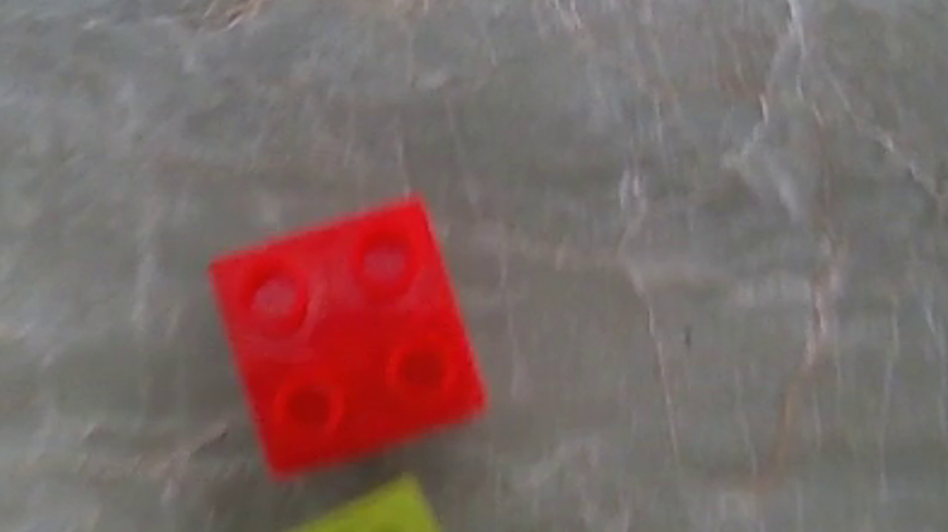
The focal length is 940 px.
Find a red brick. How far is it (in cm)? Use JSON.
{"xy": [350, 335], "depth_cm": 12.9}
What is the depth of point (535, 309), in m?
0.149
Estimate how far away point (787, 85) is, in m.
0.151
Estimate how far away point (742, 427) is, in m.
0.148
